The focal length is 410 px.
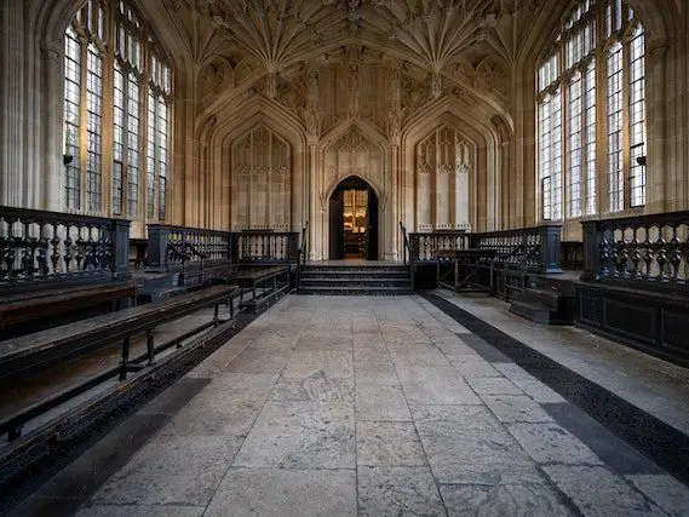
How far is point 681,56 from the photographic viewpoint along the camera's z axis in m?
7.66

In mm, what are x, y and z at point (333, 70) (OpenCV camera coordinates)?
(-429, -7692, 16963)

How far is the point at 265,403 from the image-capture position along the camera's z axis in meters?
3.04

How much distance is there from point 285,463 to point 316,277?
31.6 feet

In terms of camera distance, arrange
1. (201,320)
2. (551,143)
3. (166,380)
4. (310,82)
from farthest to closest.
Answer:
(310,82) > (551,143) > (201,320) > (166,380)

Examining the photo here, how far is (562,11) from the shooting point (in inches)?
483

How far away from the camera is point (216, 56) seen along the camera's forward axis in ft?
50.2

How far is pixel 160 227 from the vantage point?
26.7 feet

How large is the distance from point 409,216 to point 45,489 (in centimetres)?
1549

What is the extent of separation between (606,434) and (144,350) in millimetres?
4543

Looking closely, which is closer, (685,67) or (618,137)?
(685,67)

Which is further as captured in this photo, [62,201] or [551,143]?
[551,143]

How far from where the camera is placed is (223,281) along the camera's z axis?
1124cm

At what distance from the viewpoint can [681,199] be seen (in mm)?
7649

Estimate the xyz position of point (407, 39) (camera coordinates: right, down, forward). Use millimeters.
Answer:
(2316, -8013, 15038)

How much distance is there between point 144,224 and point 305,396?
11.3 m

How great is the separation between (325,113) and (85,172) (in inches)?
375

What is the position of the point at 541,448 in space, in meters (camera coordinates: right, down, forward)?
(1.12, 1.08, 2.30)

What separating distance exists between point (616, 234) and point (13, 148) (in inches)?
508

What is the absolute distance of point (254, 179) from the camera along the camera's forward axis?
17232 mm

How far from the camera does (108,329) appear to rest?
2.73 meters

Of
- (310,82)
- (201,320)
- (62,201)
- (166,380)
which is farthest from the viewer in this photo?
(310,82)
